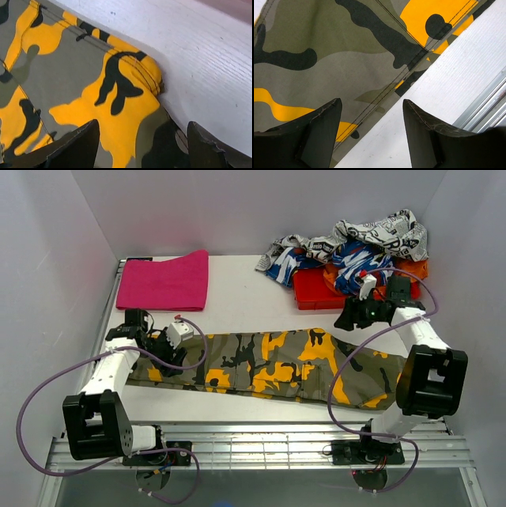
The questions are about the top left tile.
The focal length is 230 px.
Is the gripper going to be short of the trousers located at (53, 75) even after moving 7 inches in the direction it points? no
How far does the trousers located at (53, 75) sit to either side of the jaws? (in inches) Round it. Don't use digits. left by five inches
